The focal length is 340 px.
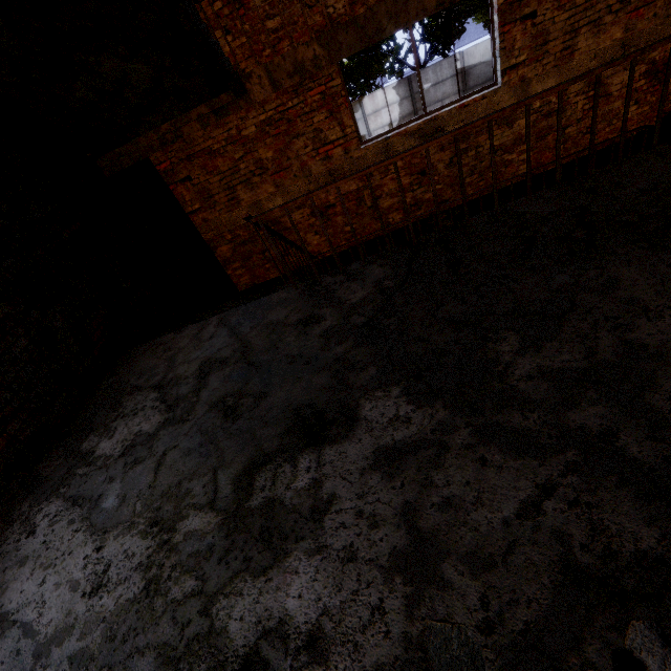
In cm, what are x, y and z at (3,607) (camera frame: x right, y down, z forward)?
(-194, 159, 196)

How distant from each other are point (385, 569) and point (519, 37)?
25.2 ft

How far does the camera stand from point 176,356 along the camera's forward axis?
3354 millimetres

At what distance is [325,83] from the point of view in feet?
18.7

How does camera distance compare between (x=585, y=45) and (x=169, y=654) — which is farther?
(x=585, y=45)

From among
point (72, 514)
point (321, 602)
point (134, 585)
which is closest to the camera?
point (321, 602)

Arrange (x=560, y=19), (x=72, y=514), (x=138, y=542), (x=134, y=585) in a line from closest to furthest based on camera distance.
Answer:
(x=134, y=585), (x=138, y=542), (x=72, y=514), (x=560, y=19)

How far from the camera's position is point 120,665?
4.95ft

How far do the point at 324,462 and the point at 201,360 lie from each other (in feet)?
5.91

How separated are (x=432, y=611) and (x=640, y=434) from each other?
1118 millimetres

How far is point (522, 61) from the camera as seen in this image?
224 inches

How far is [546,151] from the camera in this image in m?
6.61

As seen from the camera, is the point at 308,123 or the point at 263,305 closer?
the point at 263,305

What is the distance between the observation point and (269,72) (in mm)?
4301

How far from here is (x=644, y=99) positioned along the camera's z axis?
6168 millimetres

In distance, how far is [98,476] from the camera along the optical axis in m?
2.49

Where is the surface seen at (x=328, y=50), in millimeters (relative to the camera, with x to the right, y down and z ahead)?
(-85, -3569, 4207)

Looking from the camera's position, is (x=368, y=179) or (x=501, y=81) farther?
(x=501, y=81)

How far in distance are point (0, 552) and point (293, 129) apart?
6.61 metres

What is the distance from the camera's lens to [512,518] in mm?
1366

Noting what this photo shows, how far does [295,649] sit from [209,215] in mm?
7149

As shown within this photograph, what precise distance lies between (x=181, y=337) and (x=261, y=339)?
3.84ft

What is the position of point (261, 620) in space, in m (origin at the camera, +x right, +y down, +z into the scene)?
(-0.32, 1.22, 1.43)
